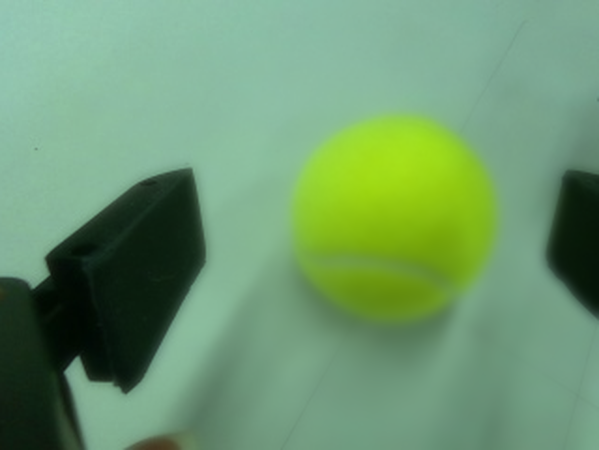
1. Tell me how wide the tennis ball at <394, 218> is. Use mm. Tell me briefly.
Looks like 60 millimetres.
